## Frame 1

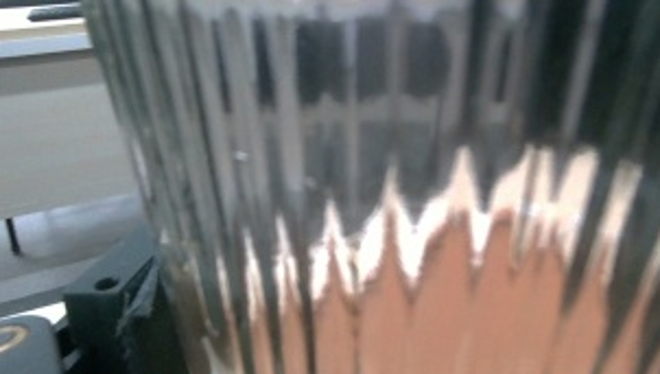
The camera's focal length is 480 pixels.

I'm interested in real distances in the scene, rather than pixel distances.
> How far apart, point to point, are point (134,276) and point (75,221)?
77.0in.
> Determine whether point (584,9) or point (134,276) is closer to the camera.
Point (584,9).
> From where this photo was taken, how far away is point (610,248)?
1.9in.
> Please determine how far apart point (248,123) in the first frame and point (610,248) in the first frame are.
1.6in.
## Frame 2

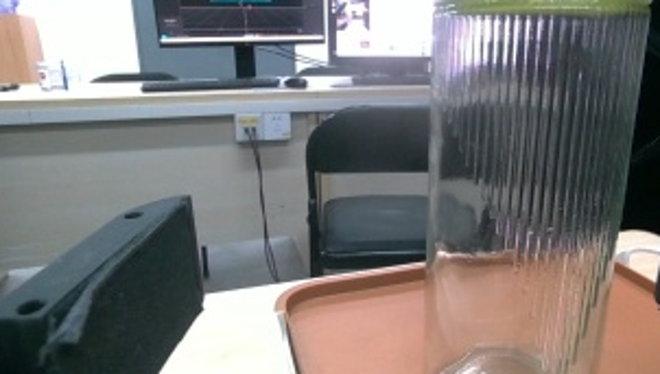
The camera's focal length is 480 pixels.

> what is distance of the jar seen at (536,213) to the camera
6.3in.
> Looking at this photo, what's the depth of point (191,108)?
56.1in.
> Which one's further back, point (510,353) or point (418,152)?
Point (418,152).
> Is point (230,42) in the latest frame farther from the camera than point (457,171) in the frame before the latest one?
Yes.
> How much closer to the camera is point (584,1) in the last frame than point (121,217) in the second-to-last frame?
66.4in.
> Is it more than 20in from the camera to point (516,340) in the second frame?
No.
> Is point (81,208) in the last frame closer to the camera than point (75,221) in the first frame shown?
Yes.
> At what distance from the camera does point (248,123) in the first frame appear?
1.9in.
